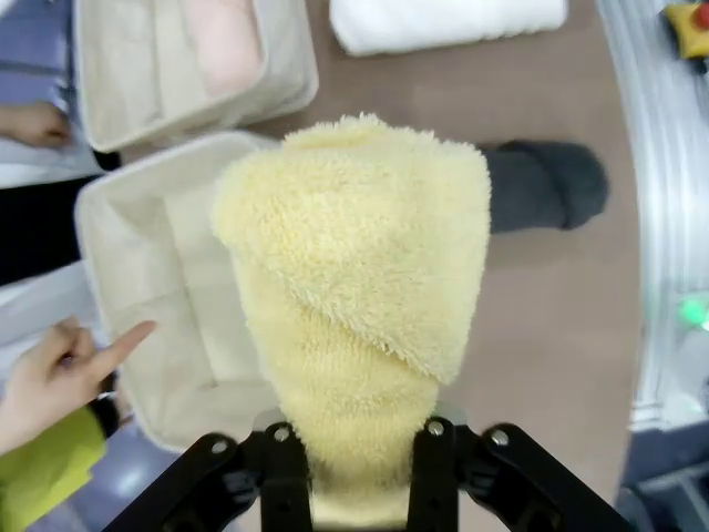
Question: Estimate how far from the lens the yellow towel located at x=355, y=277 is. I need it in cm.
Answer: 8.8 cm

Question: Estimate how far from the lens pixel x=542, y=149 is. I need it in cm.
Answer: 29.9 cm

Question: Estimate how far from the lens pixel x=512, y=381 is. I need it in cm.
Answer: 40.9 cm

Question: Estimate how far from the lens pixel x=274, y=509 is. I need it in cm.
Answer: 8.2 cm

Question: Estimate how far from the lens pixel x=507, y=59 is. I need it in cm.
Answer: 33.8 cm

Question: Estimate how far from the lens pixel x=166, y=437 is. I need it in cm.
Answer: 37.5 cm

